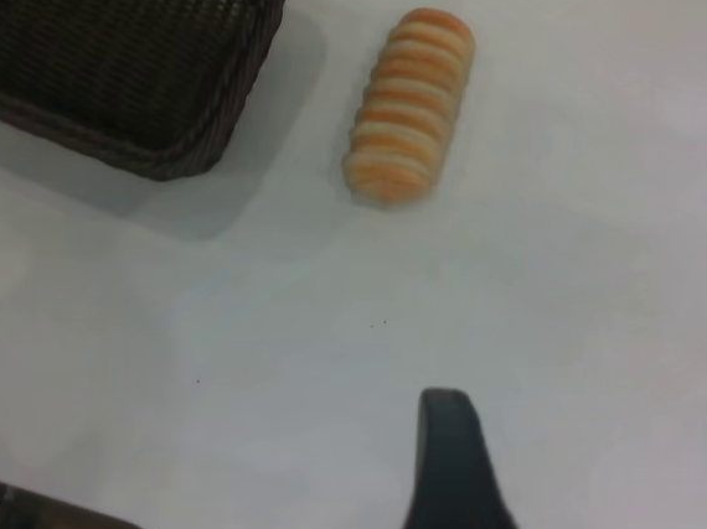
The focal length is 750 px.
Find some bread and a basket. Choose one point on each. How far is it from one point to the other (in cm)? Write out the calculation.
Bread: at (402, 131), depth ≈ 47.3 cm
Basket: at (124, 57), depth ≈ 51.7 cm
Difference in the image plane ≈ 19.3 cm
Depth difference = 51.7 - 47.3 = 4.4 cm
Straight-line distance = √(difference in the image plane² + depth difference²) = √(19.3² + 4.4²) = 19.8 cm
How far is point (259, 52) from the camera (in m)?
0.454
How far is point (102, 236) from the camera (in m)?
0.500
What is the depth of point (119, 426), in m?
0.450
